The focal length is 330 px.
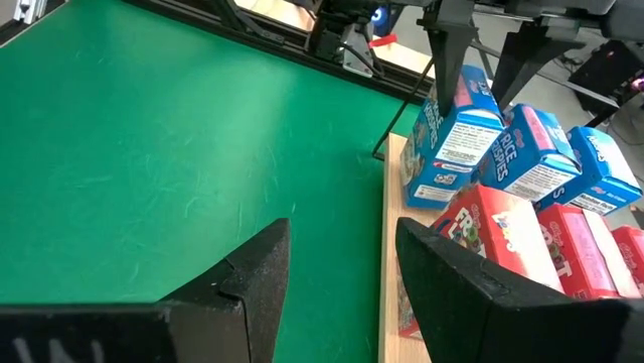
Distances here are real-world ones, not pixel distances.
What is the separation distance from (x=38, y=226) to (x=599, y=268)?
1.361 feet

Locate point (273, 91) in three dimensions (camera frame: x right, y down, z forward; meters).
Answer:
(-0.066, -0.124, 0.462)

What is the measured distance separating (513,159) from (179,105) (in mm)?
366

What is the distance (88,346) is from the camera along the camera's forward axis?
3.4cm

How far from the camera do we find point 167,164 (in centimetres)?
34.3

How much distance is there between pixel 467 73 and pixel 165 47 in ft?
1.275

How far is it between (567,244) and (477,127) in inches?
3.98

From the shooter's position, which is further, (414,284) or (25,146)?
(25,146)

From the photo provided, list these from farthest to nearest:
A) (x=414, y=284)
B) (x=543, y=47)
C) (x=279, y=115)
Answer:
(x=279, y=115), (x=543, y=47), (x=414, y=284)

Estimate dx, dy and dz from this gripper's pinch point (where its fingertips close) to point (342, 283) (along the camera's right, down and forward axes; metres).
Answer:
(0.012, 0.085, 0.216)

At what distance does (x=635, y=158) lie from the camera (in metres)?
2.492

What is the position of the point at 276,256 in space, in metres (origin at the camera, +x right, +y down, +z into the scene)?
(-0.011, 0.019, 0.082)

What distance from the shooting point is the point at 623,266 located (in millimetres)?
203

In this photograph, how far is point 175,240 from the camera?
0.300 metres

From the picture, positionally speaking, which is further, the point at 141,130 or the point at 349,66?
the point at 349,66

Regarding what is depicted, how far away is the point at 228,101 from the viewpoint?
0.425m

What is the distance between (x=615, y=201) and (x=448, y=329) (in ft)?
1.027

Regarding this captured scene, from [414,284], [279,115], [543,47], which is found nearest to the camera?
[414,284]

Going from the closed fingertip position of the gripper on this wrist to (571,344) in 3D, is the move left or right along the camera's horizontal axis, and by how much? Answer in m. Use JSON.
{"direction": "right", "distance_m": 0.022}

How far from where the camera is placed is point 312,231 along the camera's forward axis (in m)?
0.350

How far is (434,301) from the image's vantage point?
79mm

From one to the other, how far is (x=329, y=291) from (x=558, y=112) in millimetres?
3013

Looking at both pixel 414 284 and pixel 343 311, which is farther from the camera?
pixel 343 311

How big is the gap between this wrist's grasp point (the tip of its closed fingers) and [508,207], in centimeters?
15.0

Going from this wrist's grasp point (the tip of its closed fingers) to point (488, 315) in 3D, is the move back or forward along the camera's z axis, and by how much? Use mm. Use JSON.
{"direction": "back", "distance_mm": 50}

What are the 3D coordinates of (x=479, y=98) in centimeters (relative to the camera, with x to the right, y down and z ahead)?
(12.6, -6.4, 25.8)

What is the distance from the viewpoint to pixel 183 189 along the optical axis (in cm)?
33.3
